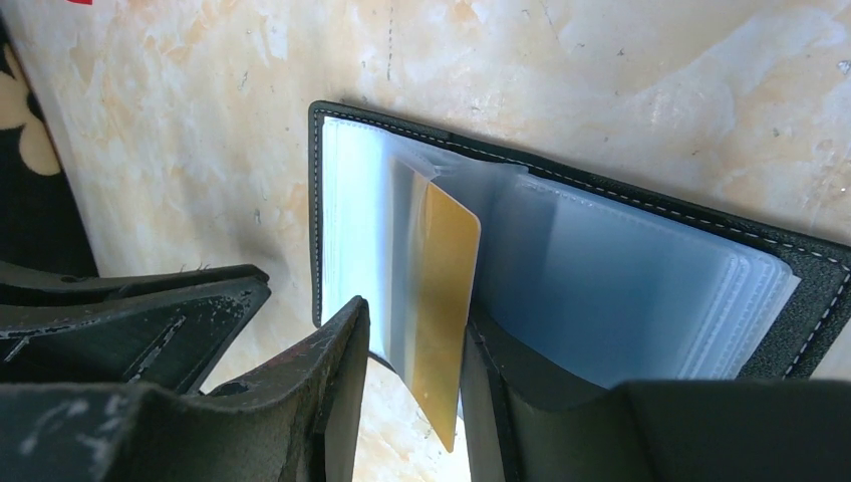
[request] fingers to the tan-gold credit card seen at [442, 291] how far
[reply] Roughly 2 cm
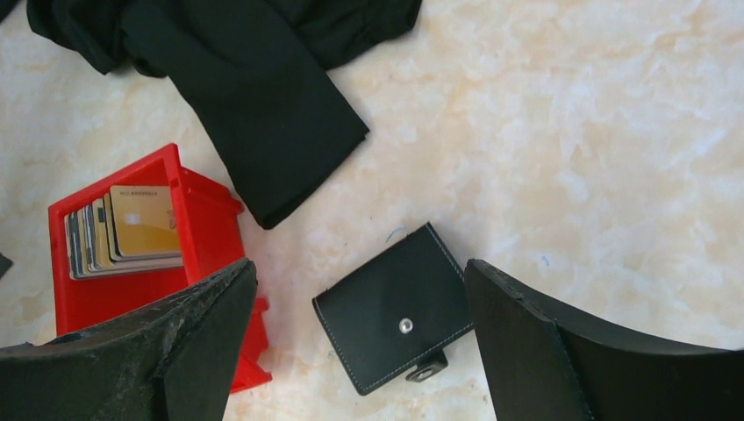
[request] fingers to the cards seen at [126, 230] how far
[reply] Roughly 21 cm
